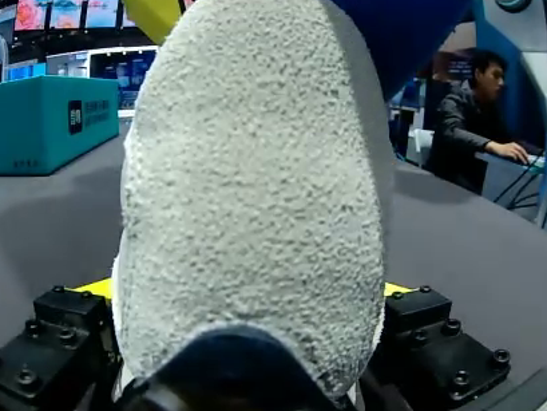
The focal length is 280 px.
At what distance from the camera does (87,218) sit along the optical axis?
0.213 m

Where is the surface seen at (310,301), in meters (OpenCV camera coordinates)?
(0.007, 0.018, 0.050)

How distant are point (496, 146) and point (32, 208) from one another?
1.367 metres

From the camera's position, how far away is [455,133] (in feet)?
3.543

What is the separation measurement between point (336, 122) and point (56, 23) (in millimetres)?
5979

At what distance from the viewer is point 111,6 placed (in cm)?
353.7

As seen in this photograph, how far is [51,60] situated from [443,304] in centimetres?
584.3

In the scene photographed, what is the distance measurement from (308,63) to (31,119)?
1.317ft

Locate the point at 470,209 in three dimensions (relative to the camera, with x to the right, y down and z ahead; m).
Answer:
(0.247, 0.012, 0.294)

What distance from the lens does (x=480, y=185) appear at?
1.035 metres

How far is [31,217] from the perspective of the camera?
0.195 metres

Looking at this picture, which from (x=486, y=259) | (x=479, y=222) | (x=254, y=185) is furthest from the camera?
(x=479, y=222)

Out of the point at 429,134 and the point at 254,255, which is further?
the point at 429,134

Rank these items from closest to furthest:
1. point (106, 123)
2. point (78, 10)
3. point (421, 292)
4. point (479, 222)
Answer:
point (421, 292), point (479, 222), point (106, 123), point (78, 10)

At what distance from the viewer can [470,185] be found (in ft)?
3.719

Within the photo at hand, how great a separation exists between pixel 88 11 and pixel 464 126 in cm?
572.4

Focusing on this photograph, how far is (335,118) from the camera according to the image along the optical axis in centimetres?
5.1

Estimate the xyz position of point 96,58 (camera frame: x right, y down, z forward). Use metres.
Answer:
(-2.969, -2.418, 3.613)

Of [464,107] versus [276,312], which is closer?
[276,312]

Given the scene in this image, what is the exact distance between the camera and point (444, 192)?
1.153 ft

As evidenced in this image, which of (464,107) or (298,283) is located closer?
(298,283)

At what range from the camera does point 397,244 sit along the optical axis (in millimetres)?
216

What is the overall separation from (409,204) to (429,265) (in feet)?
0.437
